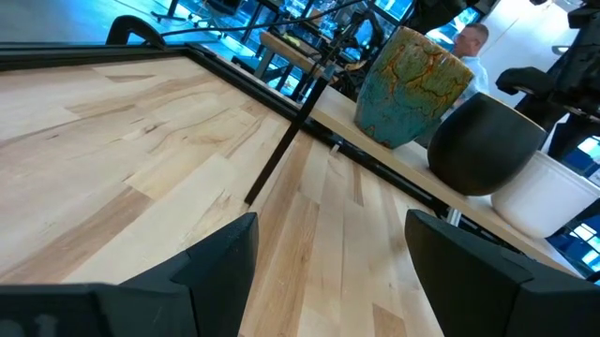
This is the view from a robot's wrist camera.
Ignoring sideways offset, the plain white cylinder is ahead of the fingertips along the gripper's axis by 0.238 meters.
